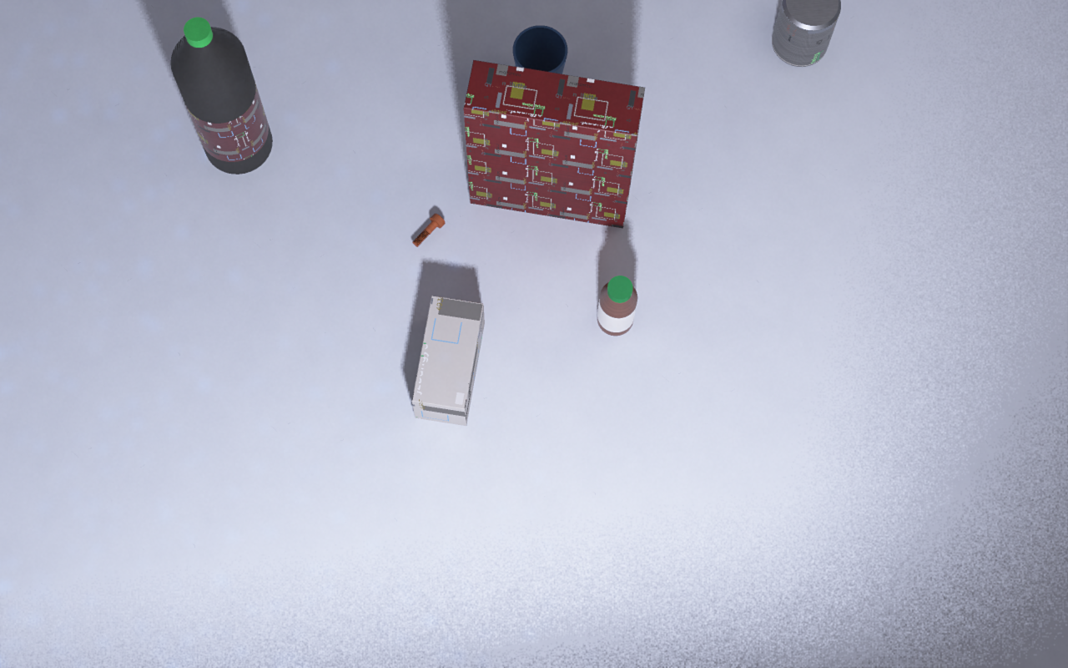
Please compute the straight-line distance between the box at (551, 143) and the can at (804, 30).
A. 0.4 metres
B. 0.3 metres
A. 0.4 metres
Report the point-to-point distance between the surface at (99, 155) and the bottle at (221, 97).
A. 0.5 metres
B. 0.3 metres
B. 0.3 metres
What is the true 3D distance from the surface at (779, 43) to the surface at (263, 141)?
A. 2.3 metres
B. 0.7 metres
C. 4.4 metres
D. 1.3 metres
B. 0.7 metres
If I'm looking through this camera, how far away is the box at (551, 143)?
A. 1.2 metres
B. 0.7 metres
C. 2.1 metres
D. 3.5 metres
C. 2.1 metres
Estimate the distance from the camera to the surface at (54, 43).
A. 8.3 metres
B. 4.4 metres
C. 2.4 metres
C. 2.4 metres
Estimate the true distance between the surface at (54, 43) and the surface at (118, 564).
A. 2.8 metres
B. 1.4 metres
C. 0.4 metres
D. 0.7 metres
D. 0.7 metres
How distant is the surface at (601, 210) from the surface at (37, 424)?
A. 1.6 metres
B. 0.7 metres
B. 0.7 metres
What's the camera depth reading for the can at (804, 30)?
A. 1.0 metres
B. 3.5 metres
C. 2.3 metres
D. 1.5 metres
C. 2.3 metres
